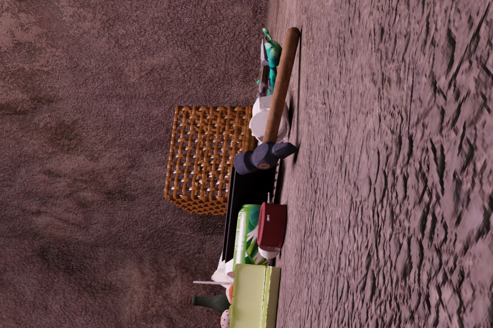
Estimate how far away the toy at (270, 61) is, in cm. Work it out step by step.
Edge pixels: (267, 29), (267, 95)
Real size across the line of sight ~ 18.2 cm
Size in the image = 95 - 29 = 66 px
Focal length ~ 520 px
Depth = focal length * real size / size in the image = 520 * 18.2 / 66 = 143.4 cm
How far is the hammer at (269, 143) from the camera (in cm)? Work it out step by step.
Edge pixels: (298, 29), (238, 173)
Real size across the line of sight ~ 29.2 cm
Size in the image = sqrt((298 - 238)**2 + (173 - 29)**2) = 156 px
Depth = focal length * real size / size in the image = 520 * 29.2 / 156 = 97.3 cm
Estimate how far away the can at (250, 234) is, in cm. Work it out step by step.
Edge pixels: (250, 203), (249, 264)
Real size across the line of sight ~ 12.7 cm
Size in the image = sqrt((250 - 249)**2 + (264 - 203)**2) = 61 px
Depth = focal length * real size / size in the image = 520 * 12.7 / 61 = 108.3 cm
